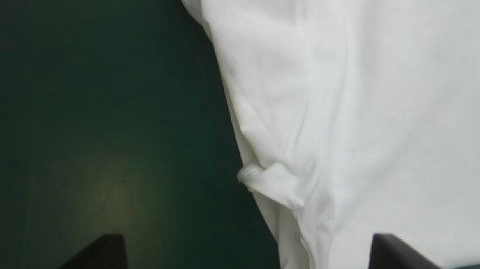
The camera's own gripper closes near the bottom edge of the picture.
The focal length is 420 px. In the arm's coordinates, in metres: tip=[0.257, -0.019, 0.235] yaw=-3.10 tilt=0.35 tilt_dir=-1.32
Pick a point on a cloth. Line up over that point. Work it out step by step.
Cloth: pixel (373, 82)
Where the gripper would land: (266, 197)
Error right in the picture: about 0.069 m
Error up in the picture: about 0.071 m
Picture right, in the arm's axes = (cos(yaw), sin(yaw)) = (cos(-3.10), sin(-3.10)) = (-0.999, -0.042)
Picture up, in the arm's axes = (-sin(yaw), cos(yaw)) = (0.042, -0.999)
Move = error right * picture right + error up * picture up = 0.069 * (-0.999, -0.042) + 0.071 * (0.042, -0.999) = (-0.066, -0.074) m
New position = tip + move = (0.257, -0.019) + (-0.066, -0.074) = (0.191, -0.093) m
Length of the move = sqrt((-0.066)^2 + (-0.074)^2) = 0.099 m
Lined up already (within 0.02 m)? 0.099 >= 0.02, so no
